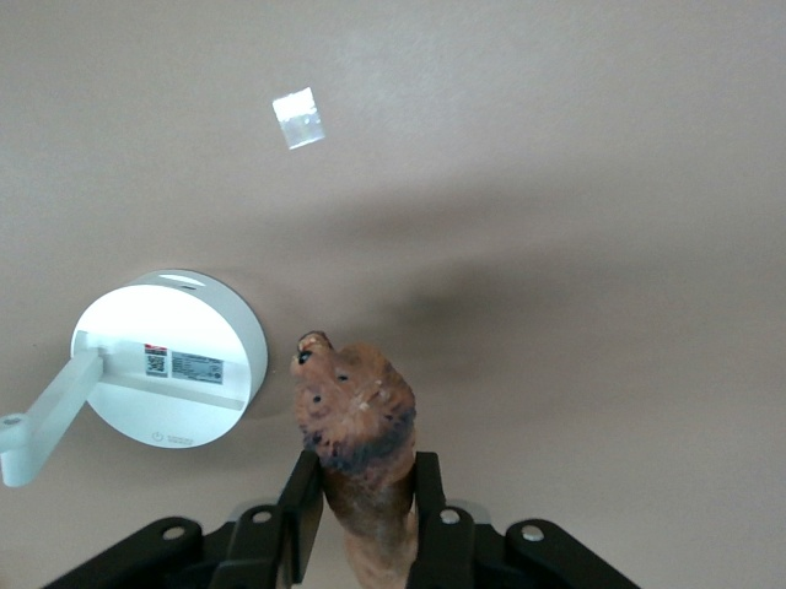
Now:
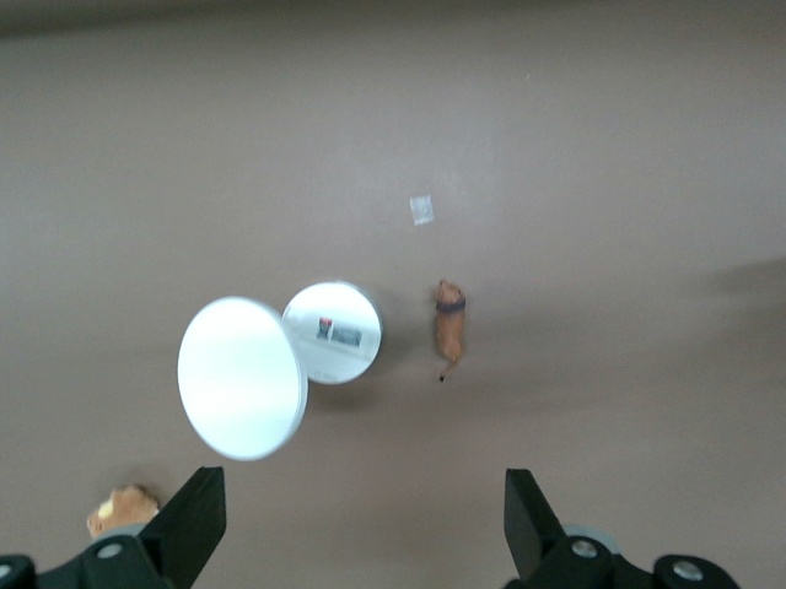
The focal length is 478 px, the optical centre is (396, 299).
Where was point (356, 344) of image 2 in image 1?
[217, 379]
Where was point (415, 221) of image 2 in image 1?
[291, 143]
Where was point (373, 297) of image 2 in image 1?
[237, 290]
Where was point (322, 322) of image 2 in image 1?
[150, 349]
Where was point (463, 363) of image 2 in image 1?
[412, 385]
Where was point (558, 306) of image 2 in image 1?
[571, 276]
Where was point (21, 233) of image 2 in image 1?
out of view
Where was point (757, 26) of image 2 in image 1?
out of view
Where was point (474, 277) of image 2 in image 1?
[415, 239]
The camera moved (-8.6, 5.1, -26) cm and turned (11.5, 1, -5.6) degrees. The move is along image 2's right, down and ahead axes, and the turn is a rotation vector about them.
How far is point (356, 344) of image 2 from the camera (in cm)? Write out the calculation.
Match in image 1: (217, 379)
Lens distortion: small
Corrected for the turn = (217, 379) rotated by (-11.5, -1, 5.6) degrees = (185, 463)
Disparity in x = 185 − 356 = -171 px
Pixels from centre = 185 − 396 = -211 px
Depth = (focal length × move right − pixels from centre × move ahead) ÷ disparity = (478 × (-8.6) − (-211) × (-26)) ÷ (-171) = (-4110.8 − 5486) ÷ (-171) = -9596.8 ÷ (-171) = 56.1 cm
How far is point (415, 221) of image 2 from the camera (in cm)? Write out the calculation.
Match in image 1: (291, 143)
Lens distortion: small
Corrected for the turn = (291, 143) rotated by (-11.5, -1, 5.6) degrees = (298, 234)
Disparity in x = 298 − 415 = -117 px
Pixels from centre = 298 − 396 = -98 px
Depth = (focal length × move right − pixels from centre × move ahead) ÷ disparity = (478 × (-8.6) − (-98) × (-26)) ÷ (-117) = (-4110.8 − 2548) ÷ (-117) = -6658.8 ÷ (-117) = 56.9 cm
